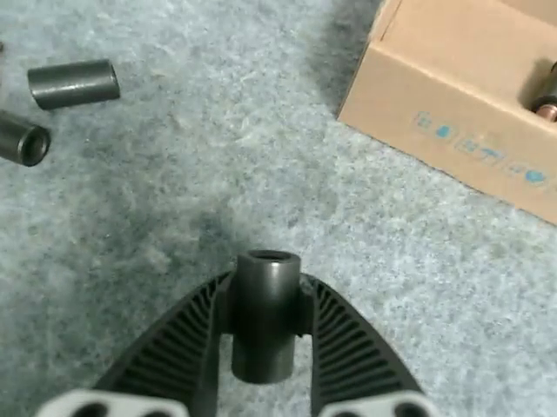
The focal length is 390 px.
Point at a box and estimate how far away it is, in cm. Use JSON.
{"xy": [459, 43], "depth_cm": 23.7}
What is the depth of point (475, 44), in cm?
23.9
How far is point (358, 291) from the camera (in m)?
0.17
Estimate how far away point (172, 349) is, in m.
0.09
